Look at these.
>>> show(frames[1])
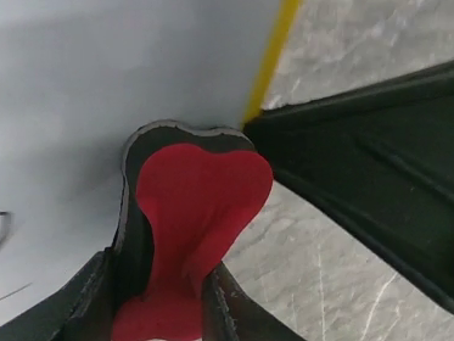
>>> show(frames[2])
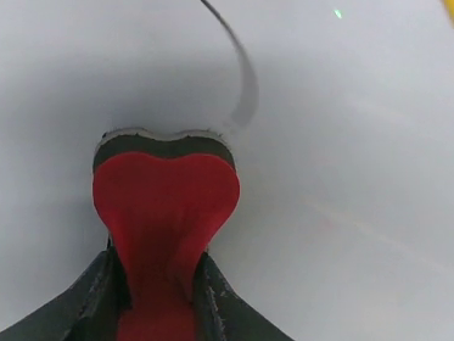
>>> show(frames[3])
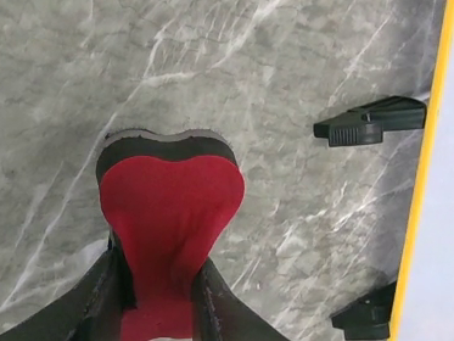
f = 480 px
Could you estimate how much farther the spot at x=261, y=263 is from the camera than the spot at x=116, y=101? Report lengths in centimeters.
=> 7.7 centimeters.
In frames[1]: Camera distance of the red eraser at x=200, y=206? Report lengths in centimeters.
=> 12.2 centimeters.
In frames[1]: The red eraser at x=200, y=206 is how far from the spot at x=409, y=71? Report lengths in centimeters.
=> 23.0 centimeters.
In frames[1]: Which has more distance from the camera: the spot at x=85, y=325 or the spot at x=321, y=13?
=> The spot at x=321, y=13.
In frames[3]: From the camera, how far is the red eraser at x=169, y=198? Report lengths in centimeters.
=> 11.9 centimeters.
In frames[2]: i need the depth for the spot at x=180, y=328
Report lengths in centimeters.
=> 13.6 centimeters.
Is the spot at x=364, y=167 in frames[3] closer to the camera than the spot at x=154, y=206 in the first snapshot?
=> No.
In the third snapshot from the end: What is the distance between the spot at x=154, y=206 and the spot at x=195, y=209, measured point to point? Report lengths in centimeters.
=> 1.0 centimeters.
